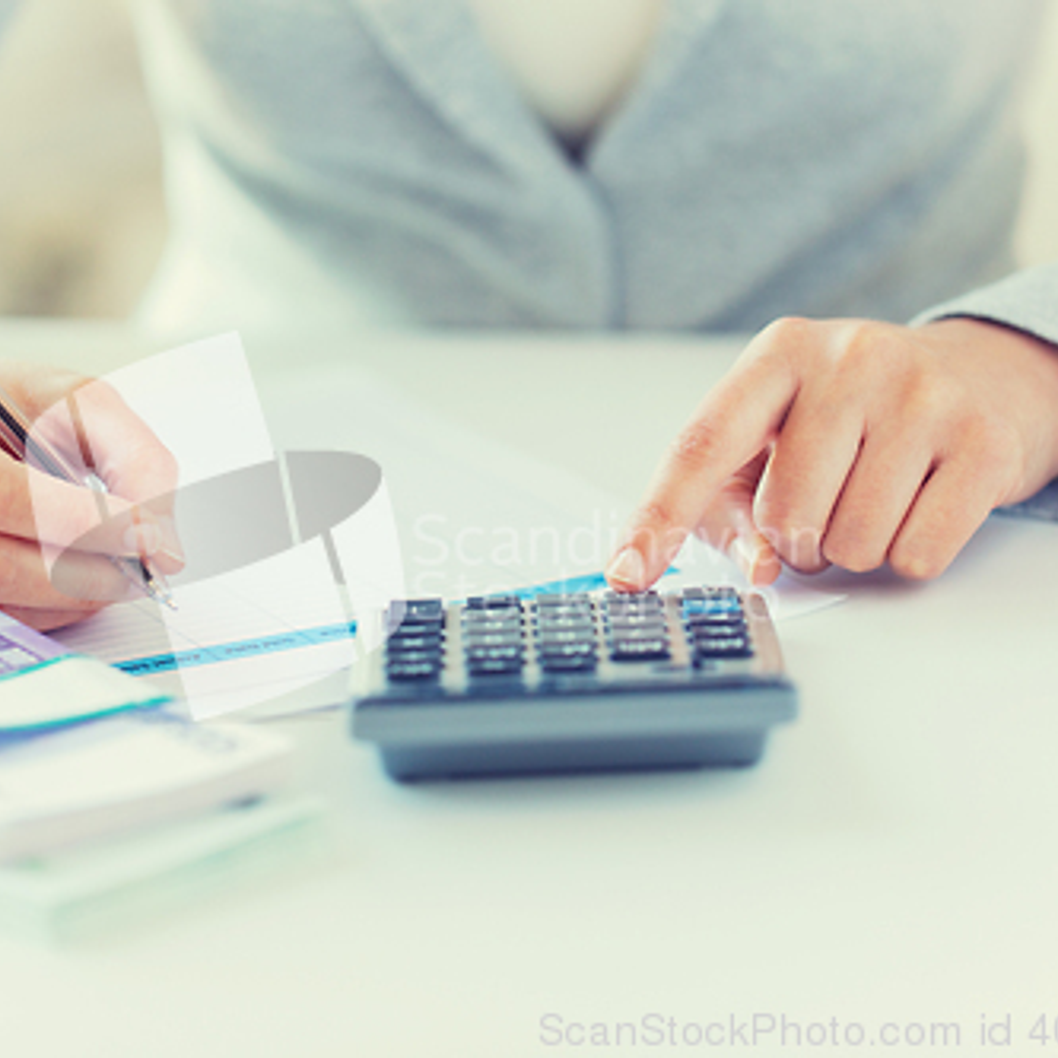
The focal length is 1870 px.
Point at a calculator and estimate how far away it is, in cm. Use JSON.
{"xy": [573, 684], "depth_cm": 43.3}
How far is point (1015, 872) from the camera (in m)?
0.414
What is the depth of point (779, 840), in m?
0.423
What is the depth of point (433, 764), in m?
0.440
